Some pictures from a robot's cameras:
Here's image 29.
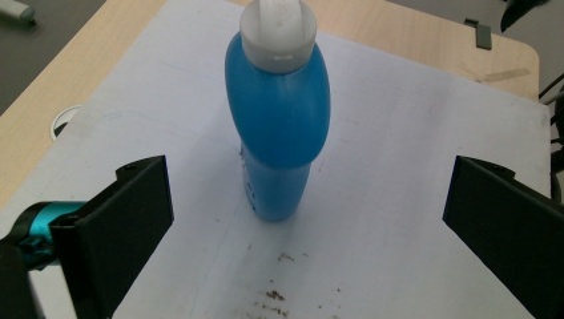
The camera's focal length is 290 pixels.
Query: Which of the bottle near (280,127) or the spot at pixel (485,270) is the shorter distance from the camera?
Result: Looking at the bottle near (280,127) and the spot at pixel (485,270), the camera sits closer to the bottle near (280,127).
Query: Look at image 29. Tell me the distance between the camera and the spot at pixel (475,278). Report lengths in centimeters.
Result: The z-distance from the camera to the spot at pixel (475,278) is 26.4 centimetres.
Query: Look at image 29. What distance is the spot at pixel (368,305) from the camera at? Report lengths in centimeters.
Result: In camera coordinates, the spot at pixel (368,305) has a depth of 25.1 centimetres.
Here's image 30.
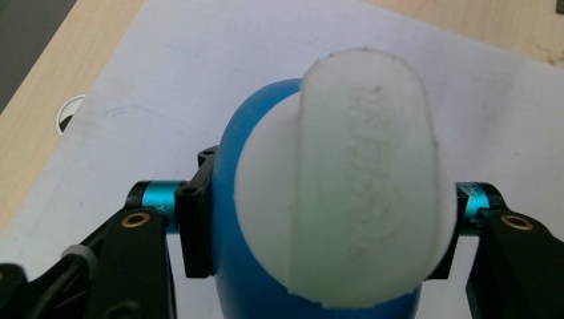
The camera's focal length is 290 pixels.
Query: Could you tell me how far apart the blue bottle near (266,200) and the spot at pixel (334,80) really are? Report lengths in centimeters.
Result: The blue bottle near (266,200) and the spot at pixel (334,80) are 3.0 centimetres apart.
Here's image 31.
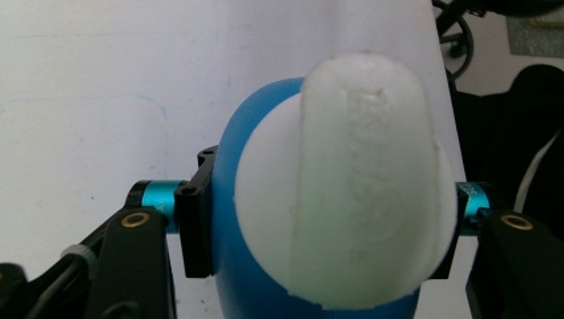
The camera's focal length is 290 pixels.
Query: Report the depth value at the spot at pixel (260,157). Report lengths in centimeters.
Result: The range from the camera to the spot at pixel (260,157) is 6.9 centimetres.
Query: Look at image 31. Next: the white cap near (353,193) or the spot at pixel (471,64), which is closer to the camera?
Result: Of the white cap near (353,193) and the spot at pixel (471,64), the lower depth value goes to the white cap near (353,193).
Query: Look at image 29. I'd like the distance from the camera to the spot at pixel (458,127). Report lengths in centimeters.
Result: The z-distance from the camera to the spot at pixel (458,127) is 32.6 centimetres.
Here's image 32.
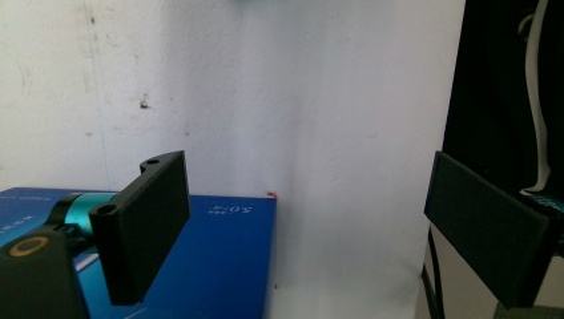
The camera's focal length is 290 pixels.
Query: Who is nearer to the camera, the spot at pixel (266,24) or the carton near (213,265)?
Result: Looking at the spot at pixel (266,24) and the carton near (213,265), what sits nearer the lens is the carton near (213,265).
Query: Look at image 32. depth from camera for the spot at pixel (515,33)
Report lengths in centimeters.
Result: From where the picture was taken, the spot at pixel (515,33) is about 31.5 centimetres away.
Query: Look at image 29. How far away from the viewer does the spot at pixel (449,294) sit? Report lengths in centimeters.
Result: Relative to the camera, the spot at pixel (449,294) sits at a depth of 25.8 centimetres.
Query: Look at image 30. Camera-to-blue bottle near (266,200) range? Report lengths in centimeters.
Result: The camera sees the blue bottle near (266,200) at a depth of 6.6 centimetres.
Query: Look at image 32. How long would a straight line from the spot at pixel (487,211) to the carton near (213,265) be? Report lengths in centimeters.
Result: The vector from the spot at pixel (487,211) to the carton near (213,265) has a length of 13.4 centimetres.
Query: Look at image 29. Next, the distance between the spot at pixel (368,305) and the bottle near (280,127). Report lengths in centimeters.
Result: The spot at pixel (368,305) and the bottle near (280,127) are 20.0 centimetres apart.
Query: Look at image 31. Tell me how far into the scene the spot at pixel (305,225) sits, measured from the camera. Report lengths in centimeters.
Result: Along the camera's viewing axis, the spot at pixel (305,225) is 5.9 centimetres out.
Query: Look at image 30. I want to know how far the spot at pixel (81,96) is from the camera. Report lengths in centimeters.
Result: The camera depth at the spot at pixel (81,96) is 30.5 centimetres.
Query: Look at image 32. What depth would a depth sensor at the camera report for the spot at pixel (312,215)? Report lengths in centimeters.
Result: The distance between the lens and the spot at pixel (312,215) is 26.6 centimetres.
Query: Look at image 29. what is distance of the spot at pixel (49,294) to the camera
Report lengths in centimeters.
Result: The range from the camera to the spot at pixel (49,294) is 24.2 centimetres.
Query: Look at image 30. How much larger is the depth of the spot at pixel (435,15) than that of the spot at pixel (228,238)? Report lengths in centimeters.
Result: The spot at pixel (435,15) is more remote from the camera than the spot at pixel (228,238) by 24.1 centimetres.
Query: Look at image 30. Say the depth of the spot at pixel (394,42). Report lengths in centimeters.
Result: From where the picture was taken, the spot at pixel (394,42) is about 29.0 centimetres away.
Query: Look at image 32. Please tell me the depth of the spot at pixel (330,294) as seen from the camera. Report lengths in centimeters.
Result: The spot at pixel (330,294) sits 28.5 centimetres from the camera.
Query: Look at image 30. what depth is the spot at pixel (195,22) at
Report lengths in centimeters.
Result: Seen from the camera, the spot at pixel (195,22) lies at a depth of 30.1 centimetres.
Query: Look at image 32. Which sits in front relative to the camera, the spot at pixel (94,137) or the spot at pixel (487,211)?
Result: Depth-wise, of the spot at pixel (94,137) and the spot at pixel (487,211), the nearer is the spot at pixel (487,211).
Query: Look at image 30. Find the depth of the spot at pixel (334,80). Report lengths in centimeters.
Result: The photo places the spot at pixel (334,80) at a depth of 6.1 centimetres.
